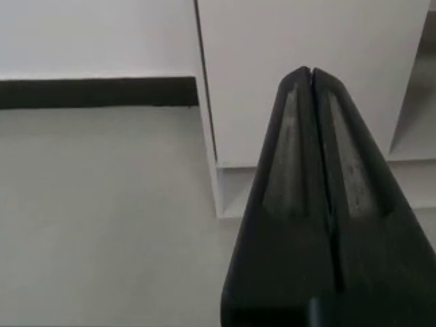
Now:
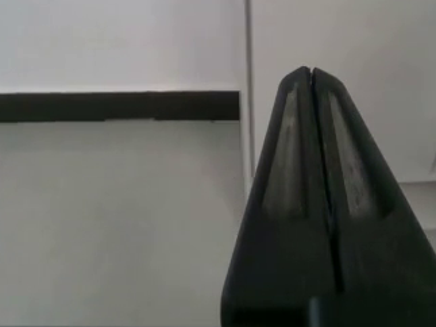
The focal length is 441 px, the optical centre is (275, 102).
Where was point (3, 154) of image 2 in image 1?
out of view
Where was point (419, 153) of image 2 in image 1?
[376, 133]
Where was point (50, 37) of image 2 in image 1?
[23, 25]
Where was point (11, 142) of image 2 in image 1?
out of view
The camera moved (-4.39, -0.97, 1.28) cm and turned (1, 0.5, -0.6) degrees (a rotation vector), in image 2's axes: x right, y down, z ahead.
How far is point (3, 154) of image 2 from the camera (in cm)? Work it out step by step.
In image 1: out of view, so can't triangulate
Depth ≈ 53.7 cm
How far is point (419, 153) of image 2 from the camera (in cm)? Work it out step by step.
In image 1: (376, 133)
Lens distortion: small
Without the rotation = (376, 133) rotated by (-1, -0.5, 0.6) degrees = (372, 142)
Disparity in x = 372 - 419 = -47 px
Pixels from centre = 372 - 275 = 97 px
Depth = (focal length · move right - pixels from centre · move ahead) / disparity = (441 · (-4.39) - 97 · 1.28) / (-47) = (-1935.99 - 124.16) / (-47) = -2060.15 / (-47) = 43.8 cm
